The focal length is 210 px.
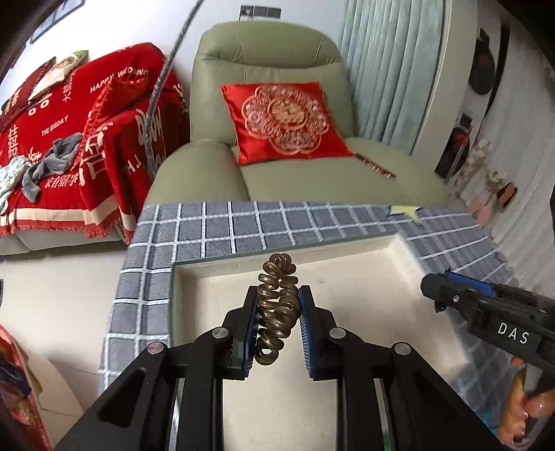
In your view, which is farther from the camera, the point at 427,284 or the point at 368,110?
the point at 368,110

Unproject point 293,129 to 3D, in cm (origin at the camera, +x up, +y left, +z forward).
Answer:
(35.9, -4.4, 65.2)

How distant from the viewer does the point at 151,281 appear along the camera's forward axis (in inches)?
8.64

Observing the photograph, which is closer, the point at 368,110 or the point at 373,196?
the point at 373,196

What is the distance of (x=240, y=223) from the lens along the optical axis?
0.302 metres

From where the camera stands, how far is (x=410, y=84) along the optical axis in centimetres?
61.9

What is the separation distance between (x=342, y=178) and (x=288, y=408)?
58.4 centimetres

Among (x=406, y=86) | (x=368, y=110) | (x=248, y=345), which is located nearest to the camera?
(x=248, y=345)

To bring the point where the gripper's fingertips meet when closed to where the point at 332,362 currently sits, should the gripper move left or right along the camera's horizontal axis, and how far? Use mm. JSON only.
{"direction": "right", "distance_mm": 19}

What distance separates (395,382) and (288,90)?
870 mm

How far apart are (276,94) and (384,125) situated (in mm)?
573

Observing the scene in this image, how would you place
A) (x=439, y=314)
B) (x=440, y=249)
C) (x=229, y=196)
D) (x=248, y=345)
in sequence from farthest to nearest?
1. (x=229, y=196)
2. (x=440, y=249)
3. (x=439, y=314)
4. (x=248, y=345)

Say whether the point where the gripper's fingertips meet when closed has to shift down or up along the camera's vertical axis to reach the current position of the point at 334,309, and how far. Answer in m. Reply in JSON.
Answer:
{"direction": "down", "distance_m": 0.043}

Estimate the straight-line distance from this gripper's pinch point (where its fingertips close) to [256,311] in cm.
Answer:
3.6

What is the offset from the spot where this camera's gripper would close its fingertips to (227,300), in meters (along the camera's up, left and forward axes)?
(-0.032, 0.055, 0.084)

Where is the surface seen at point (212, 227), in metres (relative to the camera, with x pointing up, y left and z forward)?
(0.014, 0.096, 0.291)

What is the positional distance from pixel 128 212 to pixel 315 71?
981 mm

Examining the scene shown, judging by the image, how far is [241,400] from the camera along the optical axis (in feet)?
0.479

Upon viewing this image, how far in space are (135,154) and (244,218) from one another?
49.7 centimetres

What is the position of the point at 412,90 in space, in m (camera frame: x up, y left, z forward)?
(0.639, -0.579, 0.633)

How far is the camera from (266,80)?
0.726m

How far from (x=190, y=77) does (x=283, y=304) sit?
139.9 cm

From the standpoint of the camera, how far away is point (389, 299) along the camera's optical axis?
232 millimetres

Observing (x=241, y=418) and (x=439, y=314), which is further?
(x=439, y=314)

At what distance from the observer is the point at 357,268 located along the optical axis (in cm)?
26.1

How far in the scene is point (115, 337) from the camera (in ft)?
0.522

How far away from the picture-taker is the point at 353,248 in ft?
0.877
